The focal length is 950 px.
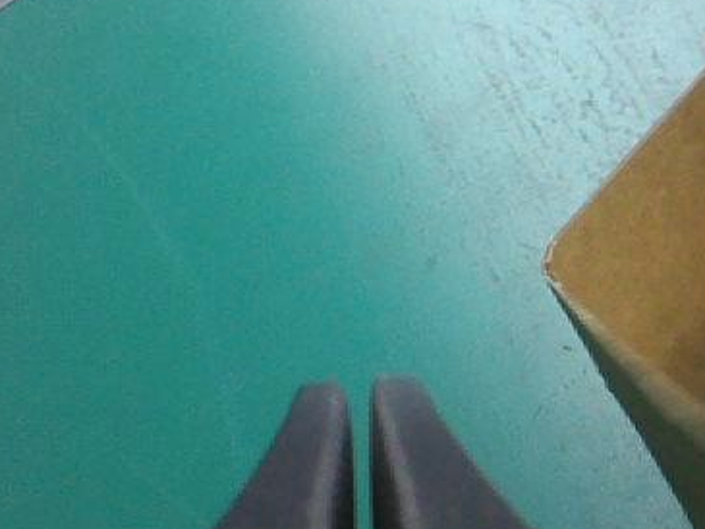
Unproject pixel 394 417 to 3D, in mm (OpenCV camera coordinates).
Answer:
(5, 17, 104)

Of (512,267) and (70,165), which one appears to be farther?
(70,165)

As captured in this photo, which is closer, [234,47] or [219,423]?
[219,423]

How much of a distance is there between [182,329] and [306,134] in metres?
0.126

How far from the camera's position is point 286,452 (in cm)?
9.8

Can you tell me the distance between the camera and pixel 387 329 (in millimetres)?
457

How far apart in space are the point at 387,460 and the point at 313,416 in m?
0.012

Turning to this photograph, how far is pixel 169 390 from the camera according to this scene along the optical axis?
1.613 ft

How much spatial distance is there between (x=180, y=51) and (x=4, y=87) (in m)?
0.141

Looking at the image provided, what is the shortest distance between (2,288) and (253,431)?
203mm

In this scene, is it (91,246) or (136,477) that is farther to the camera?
(91,246)

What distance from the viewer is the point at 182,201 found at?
0.543 meters

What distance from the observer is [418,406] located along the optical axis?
108mm

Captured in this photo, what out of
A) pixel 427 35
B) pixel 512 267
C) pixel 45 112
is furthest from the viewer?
pixel 45 112

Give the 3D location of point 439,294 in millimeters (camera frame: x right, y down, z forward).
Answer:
(41, 14, 454)

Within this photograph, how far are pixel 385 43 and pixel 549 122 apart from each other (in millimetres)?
116

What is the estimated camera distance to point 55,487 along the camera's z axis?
1.618 ft

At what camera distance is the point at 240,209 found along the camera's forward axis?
523mm

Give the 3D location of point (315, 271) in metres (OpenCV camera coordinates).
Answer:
(-0.019, 0.003, 0.487)

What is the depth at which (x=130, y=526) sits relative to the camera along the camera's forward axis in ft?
1.534

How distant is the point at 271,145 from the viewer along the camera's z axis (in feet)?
1.753

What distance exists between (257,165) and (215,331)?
0.099 meters

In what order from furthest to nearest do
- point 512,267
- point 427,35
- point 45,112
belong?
point 45,112 → point 427,35 → point 512,267
